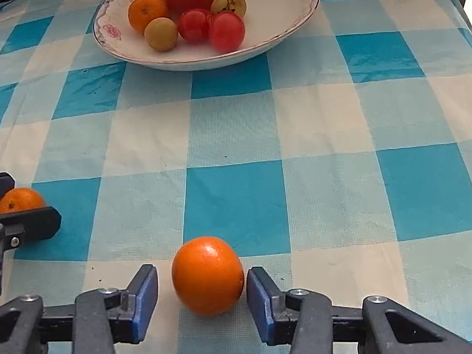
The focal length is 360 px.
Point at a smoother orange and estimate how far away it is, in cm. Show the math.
Position in the image: (208, 283)
Edges: (192, 240), (223, 312)
Size in the image = √((223 - 192)² + (312 - 240)²) = 78 px
True size ≈ 3.1 cm
Distance = focal length · true size / size in the image = 360 · 3.1 / 78 = 14.3 cm
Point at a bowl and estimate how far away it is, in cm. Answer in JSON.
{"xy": [275, 1], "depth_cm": 26.3}
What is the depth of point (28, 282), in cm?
19.2
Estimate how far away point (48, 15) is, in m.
0.348
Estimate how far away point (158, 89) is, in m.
0.250
